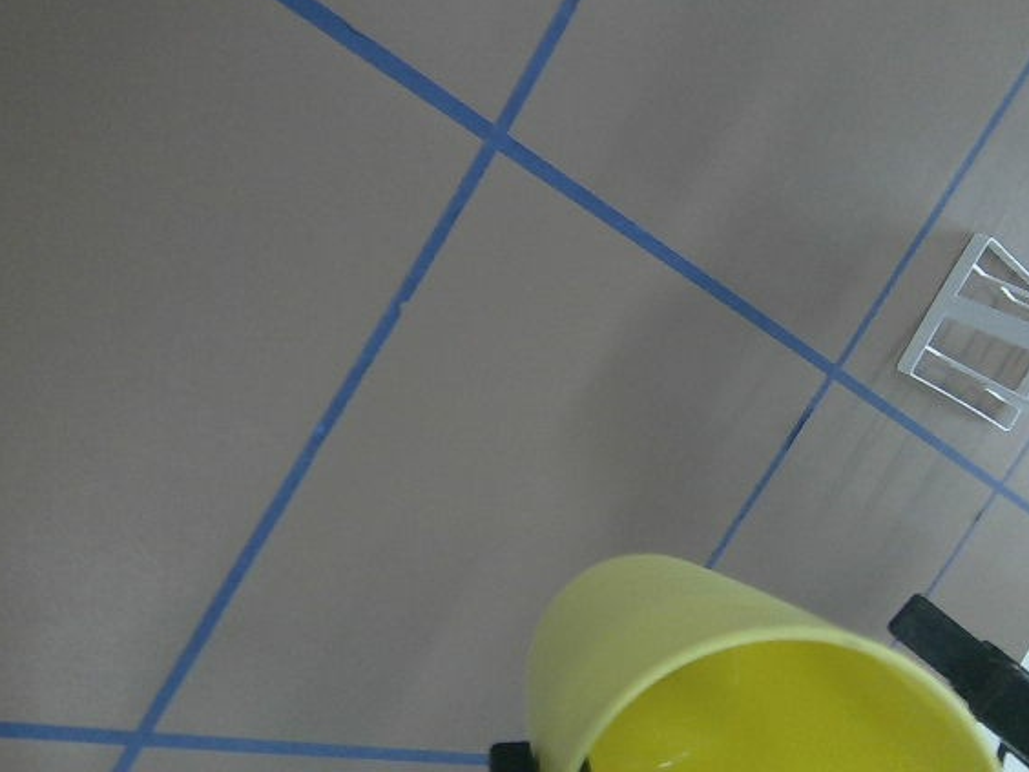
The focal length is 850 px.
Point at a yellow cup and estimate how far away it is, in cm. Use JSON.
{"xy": [666, 667], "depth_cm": 15.1}
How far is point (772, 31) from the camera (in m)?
0.518
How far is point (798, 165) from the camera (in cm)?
57.4
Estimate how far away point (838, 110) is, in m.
0.573
